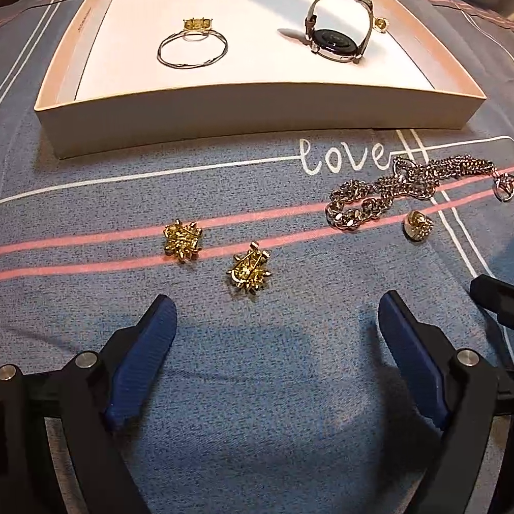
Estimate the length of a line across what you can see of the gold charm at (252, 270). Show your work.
Actual size ≈ 1.6 cm
Endpoints: (240, 254), (263, 284)
Size in the image = √((263 - 240)² + (284 - 254)²) = 38 px
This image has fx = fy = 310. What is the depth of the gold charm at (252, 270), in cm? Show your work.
Distance = focal length × actual size / size in the image = 310 × 1.6 / 38 = 13.1 cm
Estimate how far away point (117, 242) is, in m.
0.126
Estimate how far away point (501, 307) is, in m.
0.112
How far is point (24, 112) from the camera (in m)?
0.154
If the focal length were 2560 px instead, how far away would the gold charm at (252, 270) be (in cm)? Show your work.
Distance = focal length × actual size / size in the image = 2560 × 1.6 / 38 = 107.8 cm
